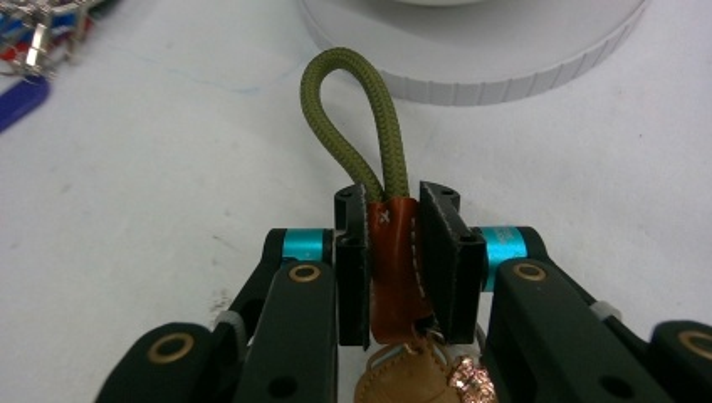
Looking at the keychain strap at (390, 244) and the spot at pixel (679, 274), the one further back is the spot at pixel (679, 274).
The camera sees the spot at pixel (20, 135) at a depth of seven inches.
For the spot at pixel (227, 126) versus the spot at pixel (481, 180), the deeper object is the spot at pixel (227, 126).
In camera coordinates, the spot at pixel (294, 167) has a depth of six inches.
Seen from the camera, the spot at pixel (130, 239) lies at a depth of six inches.
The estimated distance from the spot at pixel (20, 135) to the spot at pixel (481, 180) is nine inches.
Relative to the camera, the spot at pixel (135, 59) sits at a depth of eight inches.
